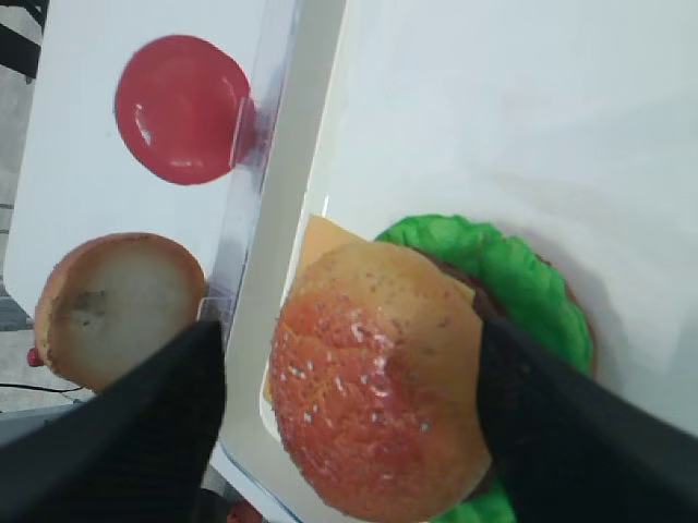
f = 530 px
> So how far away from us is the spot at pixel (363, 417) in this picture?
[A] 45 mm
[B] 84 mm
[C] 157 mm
[C]
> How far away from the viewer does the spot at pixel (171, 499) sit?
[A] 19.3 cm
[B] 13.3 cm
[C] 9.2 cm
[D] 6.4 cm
[C]
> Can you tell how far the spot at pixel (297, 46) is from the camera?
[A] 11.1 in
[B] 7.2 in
[A]
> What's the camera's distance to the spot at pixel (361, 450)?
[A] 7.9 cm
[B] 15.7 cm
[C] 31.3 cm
[B]
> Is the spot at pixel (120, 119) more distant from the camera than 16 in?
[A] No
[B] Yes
[A]
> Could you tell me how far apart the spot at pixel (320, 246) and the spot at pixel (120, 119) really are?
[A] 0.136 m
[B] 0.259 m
[A]
